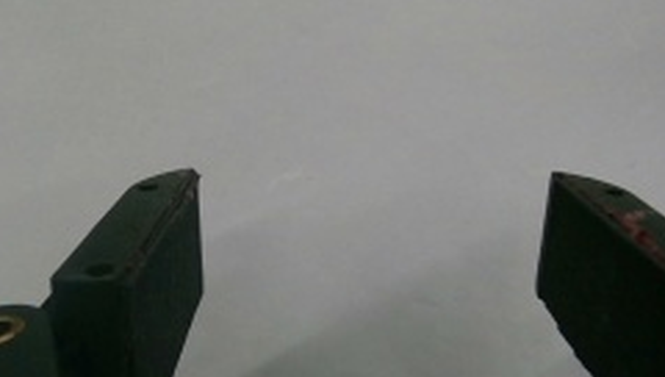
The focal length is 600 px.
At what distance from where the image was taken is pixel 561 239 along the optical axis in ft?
0.301

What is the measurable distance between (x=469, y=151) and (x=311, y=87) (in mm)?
48

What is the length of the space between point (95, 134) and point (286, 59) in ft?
0.193

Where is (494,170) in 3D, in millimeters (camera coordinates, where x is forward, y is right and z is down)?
(151, 40, -5)

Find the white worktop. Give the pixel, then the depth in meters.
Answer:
(142, 15), 0.193 meters

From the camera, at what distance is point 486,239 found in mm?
137

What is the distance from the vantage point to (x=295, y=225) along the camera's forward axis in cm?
13.9

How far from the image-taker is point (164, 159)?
15.2 centimetres

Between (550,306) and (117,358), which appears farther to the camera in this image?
(550,306)

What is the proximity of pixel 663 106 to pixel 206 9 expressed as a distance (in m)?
0.140

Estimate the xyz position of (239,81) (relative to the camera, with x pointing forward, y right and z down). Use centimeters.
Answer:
(17.1, -2.7, -3.1)

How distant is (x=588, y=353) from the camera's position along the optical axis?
85mm

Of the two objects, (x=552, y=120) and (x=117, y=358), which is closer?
(x=117, y=358)

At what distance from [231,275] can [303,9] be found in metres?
0.101

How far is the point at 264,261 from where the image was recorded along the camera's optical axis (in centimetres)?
13.3

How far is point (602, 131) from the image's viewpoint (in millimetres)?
159

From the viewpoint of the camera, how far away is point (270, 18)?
19.2cm

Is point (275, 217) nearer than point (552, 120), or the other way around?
point (275, 217)
